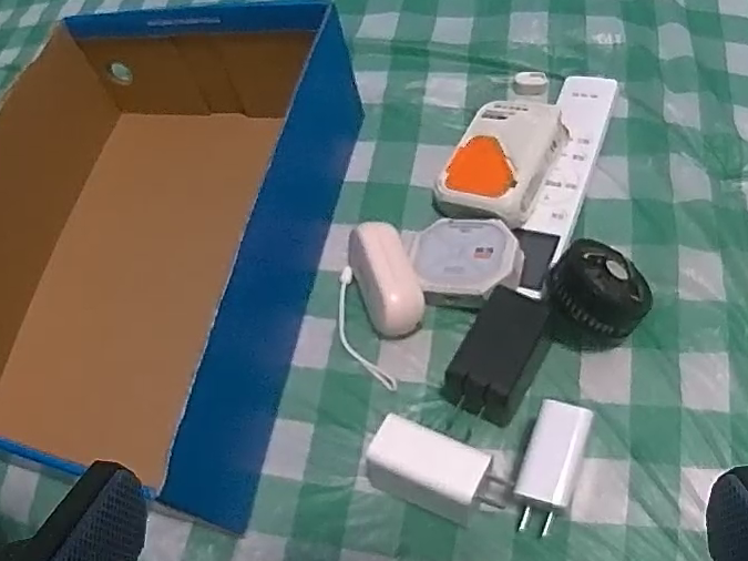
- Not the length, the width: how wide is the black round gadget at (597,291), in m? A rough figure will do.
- 0.06m
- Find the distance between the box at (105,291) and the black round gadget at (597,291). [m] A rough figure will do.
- 0.33m
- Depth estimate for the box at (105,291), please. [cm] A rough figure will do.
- 45cm
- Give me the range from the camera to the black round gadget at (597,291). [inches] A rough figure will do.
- 14in
